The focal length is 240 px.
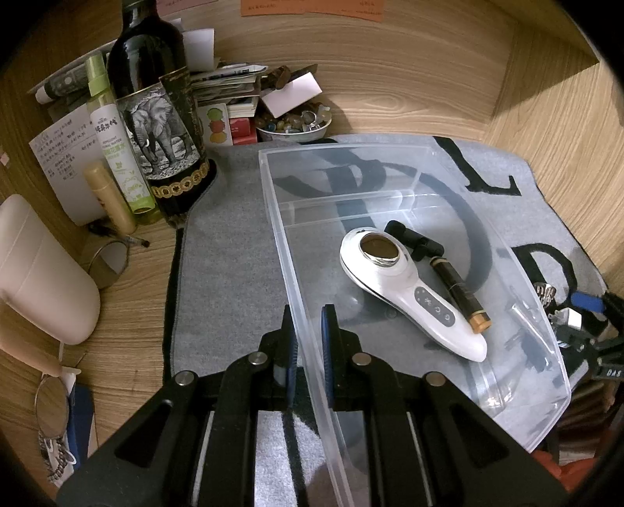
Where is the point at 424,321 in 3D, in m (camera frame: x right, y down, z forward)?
(0.081, 0.050, 0.155)

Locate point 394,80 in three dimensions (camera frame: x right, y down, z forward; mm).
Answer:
(142, -297, 316)

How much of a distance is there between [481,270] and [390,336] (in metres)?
0.135

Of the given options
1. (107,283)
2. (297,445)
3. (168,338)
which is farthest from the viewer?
(107,283)

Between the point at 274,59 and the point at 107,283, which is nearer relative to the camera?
the point at 107,283

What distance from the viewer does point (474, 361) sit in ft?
0.480

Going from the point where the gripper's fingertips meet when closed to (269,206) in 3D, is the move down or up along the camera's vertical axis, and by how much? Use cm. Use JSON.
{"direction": "up", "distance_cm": 6.2}

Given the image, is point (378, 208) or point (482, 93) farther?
point (482, 93)

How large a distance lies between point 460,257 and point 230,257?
228 millimetres

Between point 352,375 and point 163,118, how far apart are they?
0.208m

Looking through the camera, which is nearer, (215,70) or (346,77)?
(215,70)

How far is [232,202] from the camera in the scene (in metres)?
0.237

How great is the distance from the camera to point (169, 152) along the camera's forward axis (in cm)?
16.4

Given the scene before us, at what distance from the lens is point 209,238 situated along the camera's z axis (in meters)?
0.214

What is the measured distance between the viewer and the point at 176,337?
0.530 ft

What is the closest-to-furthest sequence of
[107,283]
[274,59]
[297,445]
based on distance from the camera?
1. [297,445]
2. [107,283]
3. [274,59]

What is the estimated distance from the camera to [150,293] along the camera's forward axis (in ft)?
0.632

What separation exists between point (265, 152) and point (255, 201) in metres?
0.079

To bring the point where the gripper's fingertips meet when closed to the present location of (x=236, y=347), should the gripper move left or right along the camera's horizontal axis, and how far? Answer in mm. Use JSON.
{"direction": "left", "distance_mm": 56}

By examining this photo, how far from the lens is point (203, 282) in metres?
0.191

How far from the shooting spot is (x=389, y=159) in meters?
0.202

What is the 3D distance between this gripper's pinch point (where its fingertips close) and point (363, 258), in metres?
0.057

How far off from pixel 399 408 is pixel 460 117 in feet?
1.819

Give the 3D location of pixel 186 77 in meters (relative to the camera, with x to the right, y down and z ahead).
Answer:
(-0.102, -0.142, 0.135)

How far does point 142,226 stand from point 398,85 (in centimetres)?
45.1

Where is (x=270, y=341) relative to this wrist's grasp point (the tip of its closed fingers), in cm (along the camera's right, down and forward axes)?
(-1.7, 0.2, -3.7)

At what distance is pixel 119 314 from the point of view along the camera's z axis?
0.176 m
